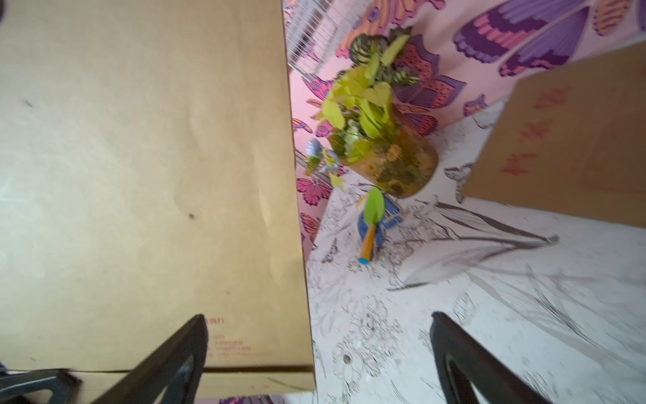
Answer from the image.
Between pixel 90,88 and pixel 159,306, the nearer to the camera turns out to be pixel 90,88.
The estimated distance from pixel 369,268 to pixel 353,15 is 50.0 centimetres.
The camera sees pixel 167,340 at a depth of 7.9 centimetres.
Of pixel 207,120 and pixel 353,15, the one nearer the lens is pixel 207,120.
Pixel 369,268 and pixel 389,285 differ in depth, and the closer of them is pixel 389,285.
